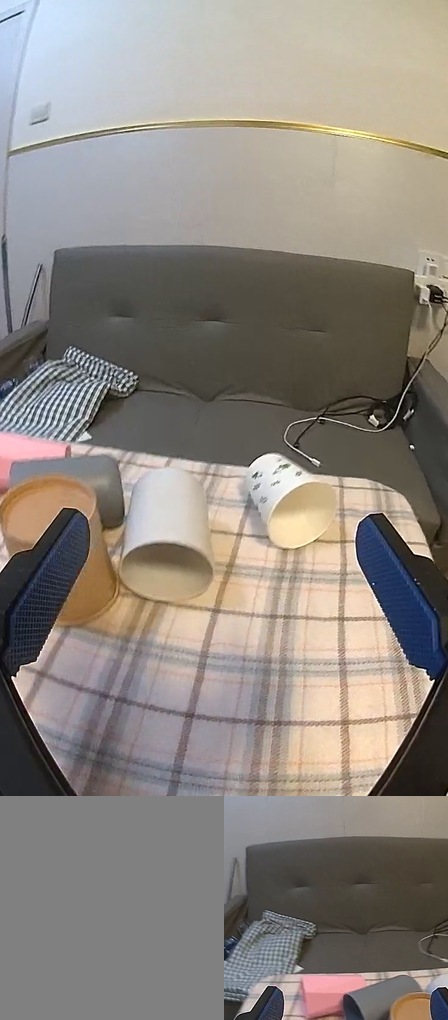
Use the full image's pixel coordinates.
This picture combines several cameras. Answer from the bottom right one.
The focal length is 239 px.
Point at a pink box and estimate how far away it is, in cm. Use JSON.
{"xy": [332, 996], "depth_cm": 33.1}
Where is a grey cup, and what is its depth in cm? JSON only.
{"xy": [382, 1007], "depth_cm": 28.9}
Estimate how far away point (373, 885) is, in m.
1.097
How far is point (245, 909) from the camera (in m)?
1.142
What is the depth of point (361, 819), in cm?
110.7
